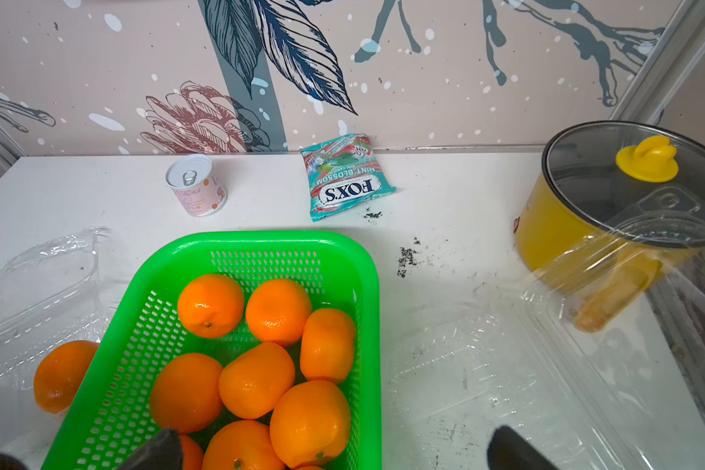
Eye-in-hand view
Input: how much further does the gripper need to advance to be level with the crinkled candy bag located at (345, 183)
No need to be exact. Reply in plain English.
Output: To be level with the crinkled candy bag located at (345, 183), the gripper must still advance 43 centimeters.
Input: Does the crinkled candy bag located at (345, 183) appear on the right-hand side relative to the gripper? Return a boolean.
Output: True
